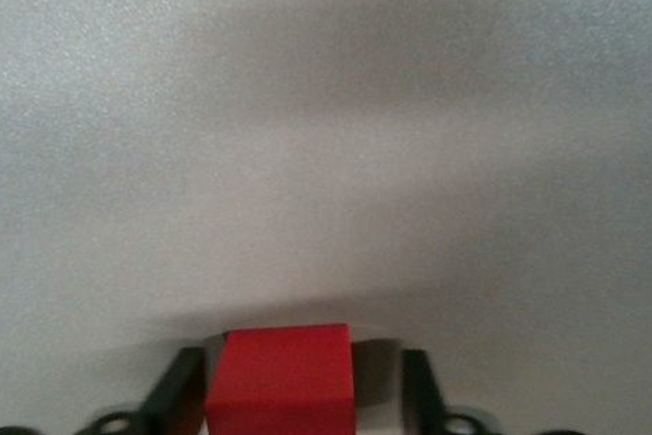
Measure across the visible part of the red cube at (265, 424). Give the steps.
Actual span ≈ 3.5 cm
Edge pixels: (207, 428), (354, 419)
Span in the image = √((354 − 207)² + (428 − 419)²) = 147 px
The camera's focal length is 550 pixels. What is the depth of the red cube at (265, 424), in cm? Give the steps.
Depth = focal length × actual span ÷ span in the image = 550 × 3.5 ÷ 147 = 13.1 cm
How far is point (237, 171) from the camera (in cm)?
14.2
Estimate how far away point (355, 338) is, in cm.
15.4
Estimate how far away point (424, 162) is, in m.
0.141
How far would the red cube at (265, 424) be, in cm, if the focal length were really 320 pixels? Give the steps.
Depth = focal length × actual span ÷ span in the image = 320 × 3.5 ÷ 147 = 7.6 cm
